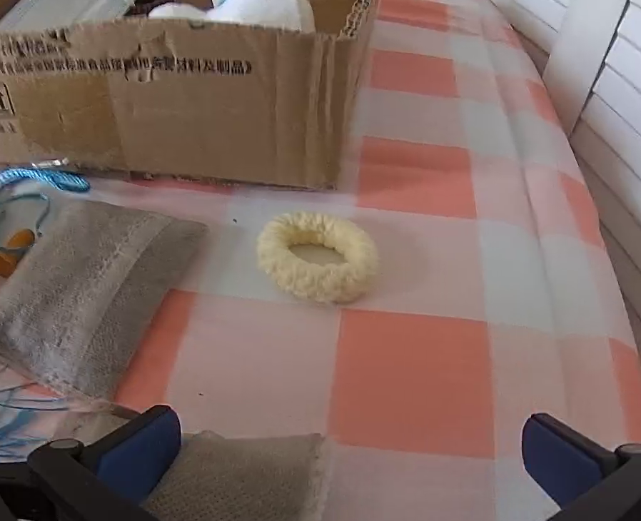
Please determine how far apart the spot at (295, 307) and the spot at (383, 34) are. Give it in m. Answer in JSON.
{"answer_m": 0.256}
depth from camera for the spot at (382, 445)
Give it in m. Answer in JSON.
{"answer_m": 0.162}
Depth of the spot at (272, 144) from the viewer? Give it in m. Answer in JSON.
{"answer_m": 0.217}
Now find how far the spot at (528, 302) is from the spot at (208, 217). Give it in m. Answer in JSON.
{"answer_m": 0.141}
